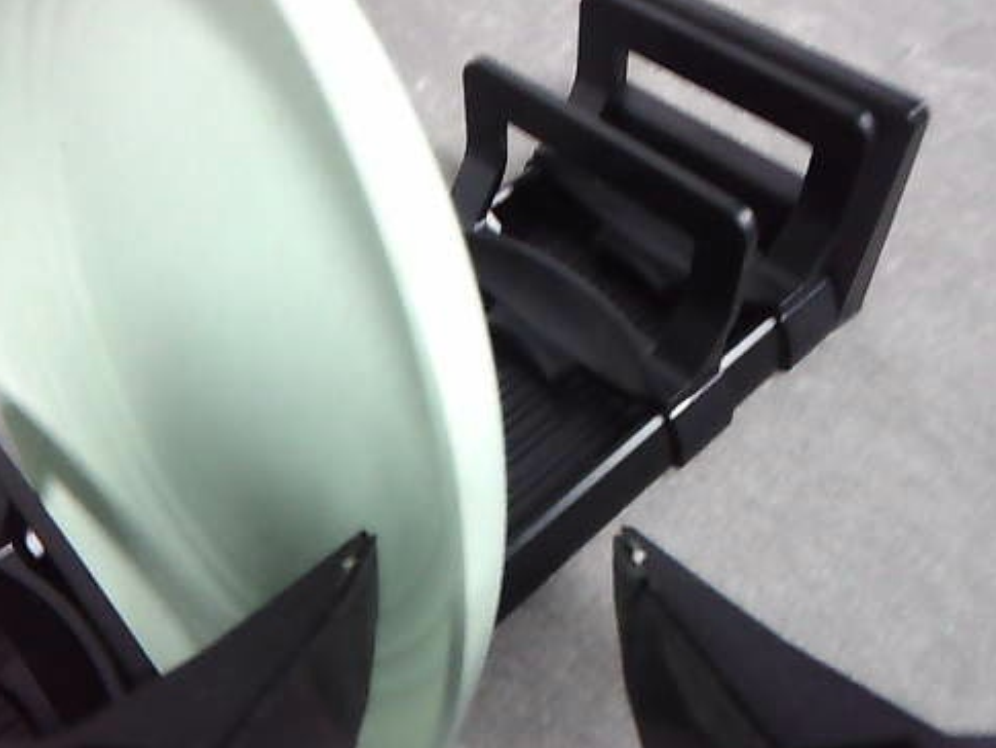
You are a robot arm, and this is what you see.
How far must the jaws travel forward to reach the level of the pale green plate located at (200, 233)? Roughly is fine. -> 4 cm from the fingertips.
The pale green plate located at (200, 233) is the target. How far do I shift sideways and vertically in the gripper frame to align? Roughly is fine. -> The alignment correction needed for the pale green plate located at (200, 233) in the gripper frame is 5 cm to the left and 4 cm up.
